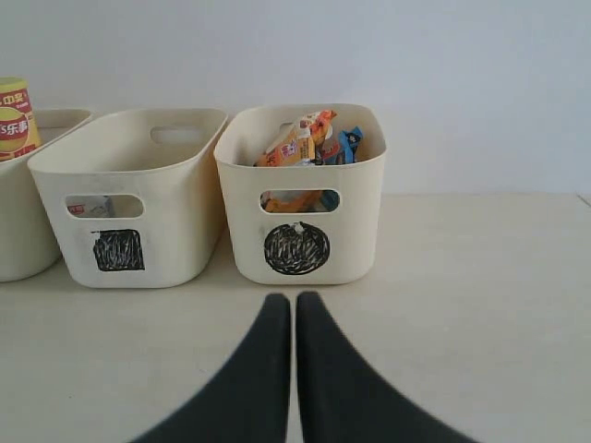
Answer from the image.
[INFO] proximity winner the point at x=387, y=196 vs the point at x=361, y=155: the point at x=361, y=155
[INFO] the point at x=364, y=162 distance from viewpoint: 42cm
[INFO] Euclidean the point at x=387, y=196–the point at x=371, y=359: 33cm
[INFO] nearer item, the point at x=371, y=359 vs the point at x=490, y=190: the point at x=371, y=359
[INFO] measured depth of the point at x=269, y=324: 10cm
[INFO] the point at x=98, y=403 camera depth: 37cm
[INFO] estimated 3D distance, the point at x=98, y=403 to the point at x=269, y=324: 34cm
